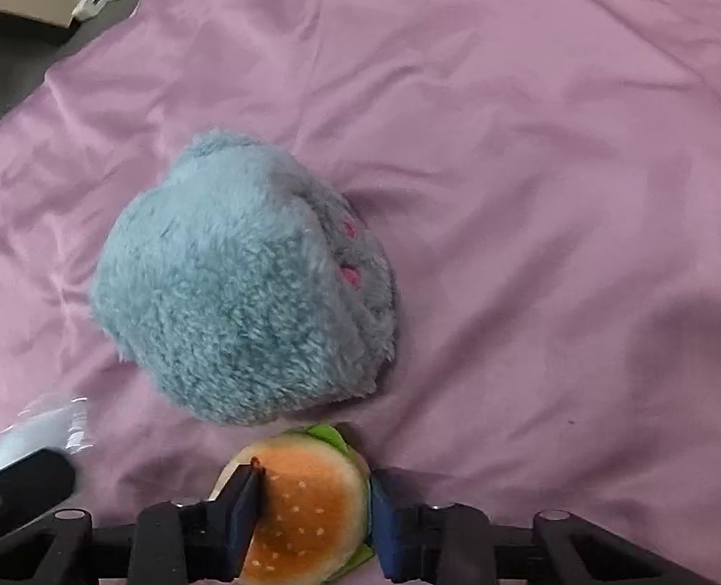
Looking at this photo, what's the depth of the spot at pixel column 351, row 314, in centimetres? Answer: Approximately 13.3 centimetres.
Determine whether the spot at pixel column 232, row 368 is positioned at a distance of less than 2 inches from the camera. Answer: No.
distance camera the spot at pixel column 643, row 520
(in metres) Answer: About 0.109 metres from the camera.
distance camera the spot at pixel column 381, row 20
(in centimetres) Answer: That's 19.8 centimetres.
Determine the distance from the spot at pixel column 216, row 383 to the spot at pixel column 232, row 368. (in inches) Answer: The distance is about 0.3 inches.
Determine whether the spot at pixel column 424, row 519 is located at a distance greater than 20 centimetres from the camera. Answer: No.
